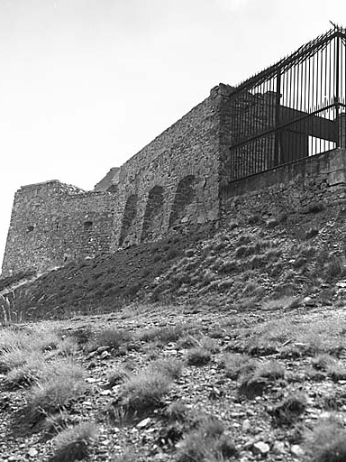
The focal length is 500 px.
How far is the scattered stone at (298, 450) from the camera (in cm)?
358.0
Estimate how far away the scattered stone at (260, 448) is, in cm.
371.9
